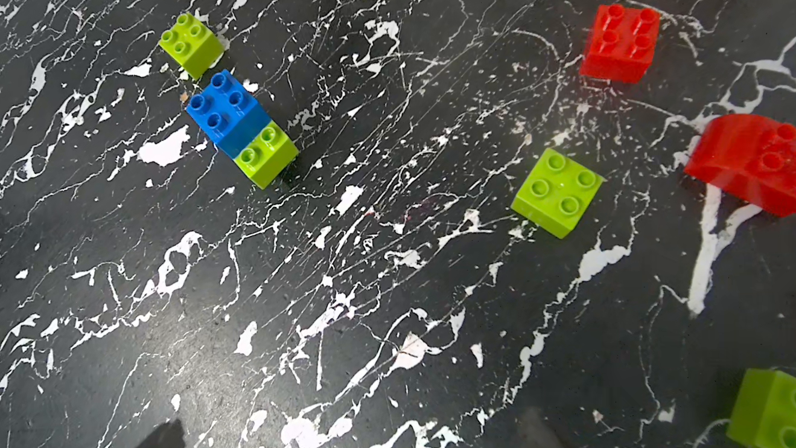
Prompt: Which half of the photo should I crop off to remove the square red brick at pixel (620,40), left or right?
Response: right

Prompt: To separate the lime brick at pixel (267,152) from the square red brick at pixel (620,40) by inserting the gripper between them, on which side of the square red brick at pixel (620,40) does it enter in the image, right or left?
Response: left

Prompt: Suppose the robot is aiming for the lime brick at pixel (267,152) but is positioned above the curved red brick at pixel (765,164) by mistake. To fix this, should it move right or left?
Response: left

Prompt: Scanning the photo from the right edge inward, does the curved red brick at pixel (765,164) show up later than the blue brick at pixel (225,107)?
Response: no

